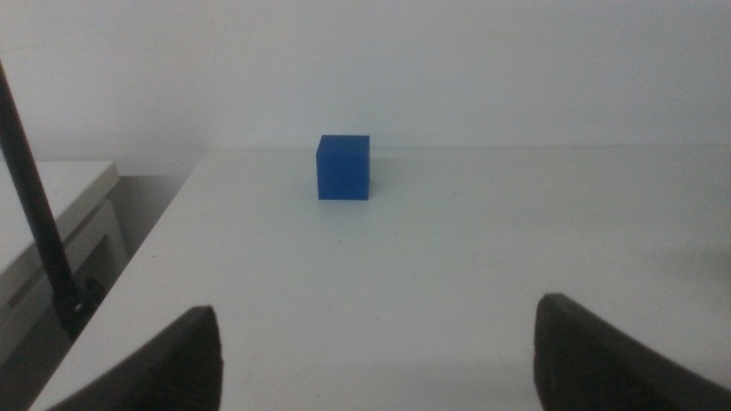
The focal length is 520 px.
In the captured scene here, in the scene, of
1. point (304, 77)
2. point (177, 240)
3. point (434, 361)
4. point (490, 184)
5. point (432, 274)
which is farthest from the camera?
point (304, 77)

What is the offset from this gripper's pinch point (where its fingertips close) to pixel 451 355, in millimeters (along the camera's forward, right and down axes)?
(223, 50, 69)

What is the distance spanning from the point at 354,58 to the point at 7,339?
43.5cm

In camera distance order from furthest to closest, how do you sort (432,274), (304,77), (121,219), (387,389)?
1. (121,219)
2. (304,77)
3. (432,274)
4. (387,389)

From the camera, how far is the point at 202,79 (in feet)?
2.01

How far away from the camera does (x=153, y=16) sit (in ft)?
1.89

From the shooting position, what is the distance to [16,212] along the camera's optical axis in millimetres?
508

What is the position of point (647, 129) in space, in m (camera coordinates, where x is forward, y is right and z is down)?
(0.640, 0.340, -0.097)

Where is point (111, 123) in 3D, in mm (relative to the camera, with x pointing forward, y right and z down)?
(643, -321, -104)

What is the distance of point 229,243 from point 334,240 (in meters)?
0.10

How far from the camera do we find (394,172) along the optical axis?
23.41 inches

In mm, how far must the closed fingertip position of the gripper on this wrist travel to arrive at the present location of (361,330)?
253

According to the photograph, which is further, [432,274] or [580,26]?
[580,26]

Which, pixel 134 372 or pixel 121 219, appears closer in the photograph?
pixel 134 372

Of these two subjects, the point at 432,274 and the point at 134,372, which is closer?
the point at 134,372

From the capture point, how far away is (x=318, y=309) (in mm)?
385

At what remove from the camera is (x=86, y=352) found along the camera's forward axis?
0.35 metres

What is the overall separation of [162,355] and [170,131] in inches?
23.97

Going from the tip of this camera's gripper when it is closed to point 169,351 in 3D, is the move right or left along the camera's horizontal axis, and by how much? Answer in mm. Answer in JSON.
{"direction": "left", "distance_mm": 40}

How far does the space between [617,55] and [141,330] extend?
0.56 meters

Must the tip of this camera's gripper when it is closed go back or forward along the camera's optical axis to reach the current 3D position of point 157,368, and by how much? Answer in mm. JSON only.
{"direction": "back", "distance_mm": 31}

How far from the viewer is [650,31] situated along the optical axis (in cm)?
58.1

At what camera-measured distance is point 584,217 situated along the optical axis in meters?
0.49

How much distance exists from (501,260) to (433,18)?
0.29m

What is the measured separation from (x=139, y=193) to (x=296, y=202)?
0.28m

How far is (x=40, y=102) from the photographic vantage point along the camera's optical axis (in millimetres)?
629

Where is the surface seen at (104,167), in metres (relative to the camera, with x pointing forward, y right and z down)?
(0.606, -0.311, -0.048)
